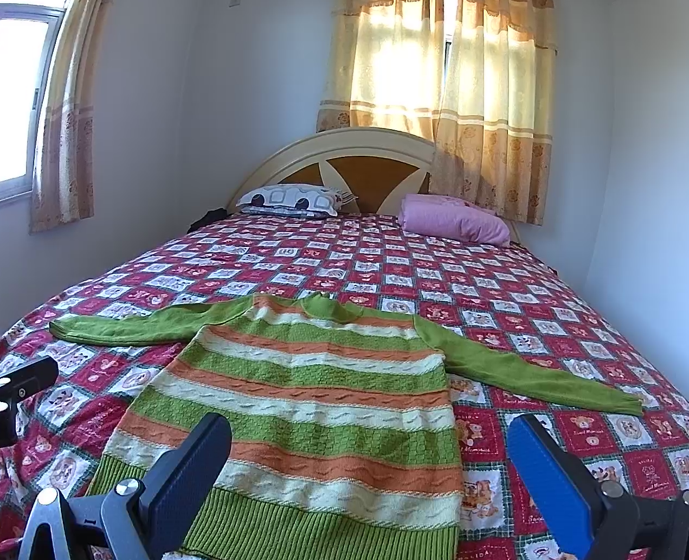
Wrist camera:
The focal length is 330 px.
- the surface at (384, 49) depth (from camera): 168.1 centimetres
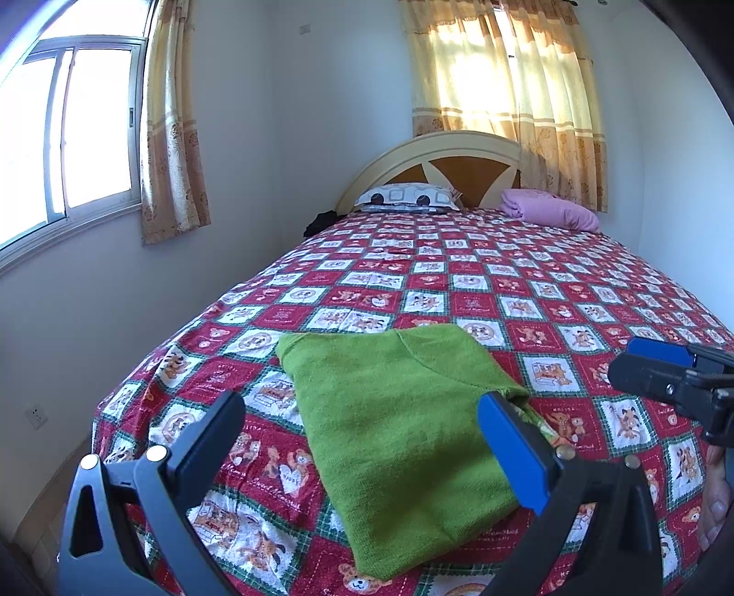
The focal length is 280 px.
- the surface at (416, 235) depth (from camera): 99.9 centimetres
